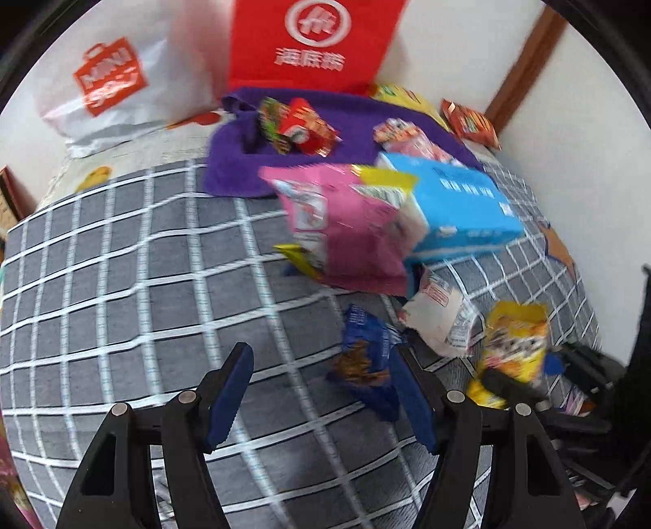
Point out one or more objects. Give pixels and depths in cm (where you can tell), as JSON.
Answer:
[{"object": "white plastic bag", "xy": [114, 90]}, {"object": "red paper bag", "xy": [313, 41]}, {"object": "dark blue snack packet", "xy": [366, 358], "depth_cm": 13.8}, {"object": "pink bag", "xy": [350, 236], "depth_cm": 13.6}, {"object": "blanket", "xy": [143, 285], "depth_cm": 14.3}, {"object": "blue box", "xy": [460, 204], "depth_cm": 17.2}]

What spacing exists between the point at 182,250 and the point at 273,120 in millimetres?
142

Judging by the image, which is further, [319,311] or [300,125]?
[300,125]

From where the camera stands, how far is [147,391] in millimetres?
113

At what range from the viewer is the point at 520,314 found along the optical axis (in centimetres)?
12.2

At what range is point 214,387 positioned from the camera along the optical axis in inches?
3.09

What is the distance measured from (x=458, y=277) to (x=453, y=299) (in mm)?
49

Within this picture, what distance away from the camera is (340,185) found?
0.15m

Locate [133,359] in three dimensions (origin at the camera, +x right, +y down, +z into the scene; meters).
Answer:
(-0.118, 0.048, 0.120)

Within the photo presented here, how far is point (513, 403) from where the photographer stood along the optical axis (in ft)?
0.32

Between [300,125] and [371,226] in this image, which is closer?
[371,226]

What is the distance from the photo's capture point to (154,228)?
0.540ft

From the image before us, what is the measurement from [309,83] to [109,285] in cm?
35.9

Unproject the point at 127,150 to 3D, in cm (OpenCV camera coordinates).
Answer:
(-24.4, -16.7, 21.2)

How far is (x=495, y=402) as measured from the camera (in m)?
0.12

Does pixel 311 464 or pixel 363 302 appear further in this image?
pixel 363 302

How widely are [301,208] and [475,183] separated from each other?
0.18m

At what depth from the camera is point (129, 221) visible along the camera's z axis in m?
0.16
